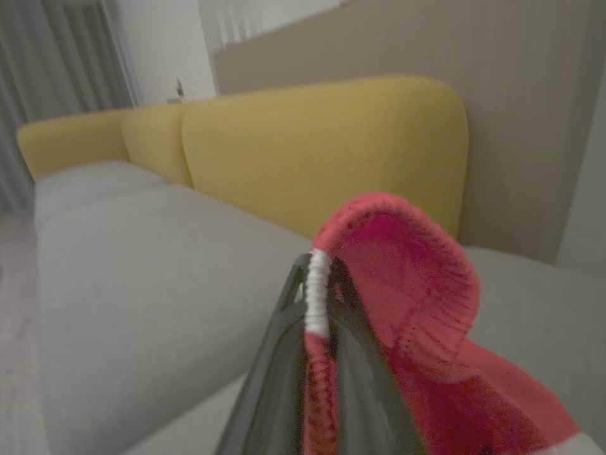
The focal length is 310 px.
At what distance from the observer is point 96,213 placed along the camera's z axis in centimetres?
106.6

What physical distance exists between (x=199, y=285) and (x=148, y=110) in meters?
1.647

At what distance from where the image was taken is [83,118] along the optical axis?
2258mm

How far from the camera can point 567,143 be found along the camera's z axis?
591 mm

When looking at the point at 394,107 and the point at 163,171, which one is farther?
the point at 163,171

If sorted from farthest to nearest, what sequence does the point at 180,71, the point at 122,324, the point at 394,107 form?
the point at 180,71 > the point at 394,107 > the point at 122,324

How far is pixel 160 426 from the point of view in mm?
398

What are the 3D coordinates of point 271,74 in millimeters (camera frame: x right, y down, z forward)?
(-125, -609, 1250)

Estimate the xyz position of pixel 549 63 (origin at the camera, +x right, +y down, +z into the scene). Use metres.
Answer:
(0.478, -0.320, 0.567)

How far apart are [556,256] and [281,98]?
0.882 m

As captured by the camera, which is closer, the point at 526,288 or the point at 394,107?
the point at 526,288

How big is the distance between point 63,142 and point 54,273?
1.917 m

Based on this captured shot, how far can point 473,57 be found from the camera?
66.9 centimetres

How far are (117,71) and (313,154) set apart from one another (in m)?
3.215

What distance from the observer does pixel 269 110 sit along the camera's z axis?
849 millimetres

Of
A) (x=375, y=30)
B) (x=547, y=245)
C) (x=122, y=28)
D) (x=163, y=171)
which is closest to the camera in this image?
(x=547, y=245)

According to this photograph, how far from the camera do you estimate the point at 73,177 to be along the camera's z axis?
5.790ft

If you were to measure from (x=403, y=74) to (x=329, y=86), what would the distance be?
226mm

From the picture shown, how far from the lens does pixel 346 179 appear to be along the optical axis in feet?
2.158

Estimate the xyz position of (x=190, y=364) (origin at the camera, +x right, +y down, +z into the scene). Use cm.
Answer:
(-16.1, 19.7, 44.1)

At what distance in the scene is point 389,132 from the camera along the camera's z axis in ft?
1.881

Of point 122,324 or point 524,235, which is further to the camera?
point 524,235

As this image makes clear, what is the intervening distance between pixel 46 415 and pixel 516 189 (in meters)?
0.955
